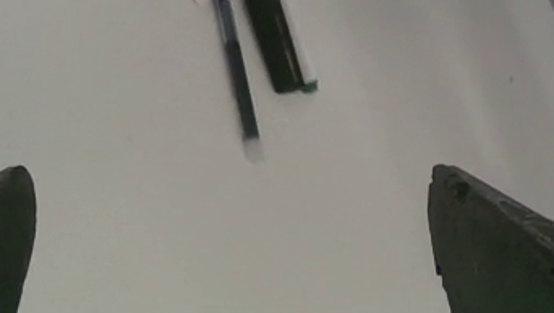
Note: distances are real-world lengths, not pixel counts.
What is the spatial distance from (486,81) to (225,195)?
34.5 cm

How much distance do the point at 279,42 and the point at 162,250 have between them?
0.17 metres

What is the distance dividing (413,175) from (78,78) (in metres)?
0.28

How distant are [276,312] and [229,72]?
0.491ft

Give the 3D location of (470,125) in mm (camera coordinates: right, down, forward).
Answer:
(166, -28, 611)

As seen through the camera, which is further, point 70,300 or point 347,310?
point 347,310

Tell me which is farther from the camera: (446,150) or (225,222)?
(446,150)

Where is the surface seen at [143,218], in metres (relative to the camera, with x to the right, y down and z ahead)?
(-0.071, 0.032, 0.369)

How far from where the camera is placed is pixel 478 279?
0.12 metres

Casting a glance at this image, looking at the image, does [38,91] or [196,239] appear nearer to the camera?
[38,91]

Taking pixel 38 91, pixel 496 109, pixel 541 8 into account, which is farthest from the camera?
pixel 541 8

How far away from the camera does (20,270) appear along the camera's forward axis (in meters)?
0.14

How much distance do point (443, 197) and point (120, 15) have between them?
29.9 centimetres

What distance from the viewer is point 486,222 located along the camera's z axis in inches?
4.67

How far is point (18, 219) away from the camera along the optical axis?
0.449 ft

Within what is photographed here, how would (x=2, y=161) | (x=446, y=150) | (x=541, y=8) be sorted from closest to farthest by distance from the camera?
1. (x=2, y=161)
2. (x=446, y=150)
3. (x=541, y=8)

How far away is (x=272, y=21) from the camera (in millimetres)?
463

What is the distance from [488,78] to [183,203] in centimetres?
37.9

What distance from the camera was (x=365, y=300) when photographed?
0.46m

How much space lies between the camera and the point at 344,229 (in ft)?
1.53

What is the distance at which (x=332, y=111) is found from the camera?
1.634 ft

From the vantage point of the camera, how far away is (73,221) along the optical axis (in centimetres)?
34.3

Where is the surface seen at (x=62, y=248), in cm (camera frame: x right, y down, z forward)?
(-10.4, 4.4, 33.5)
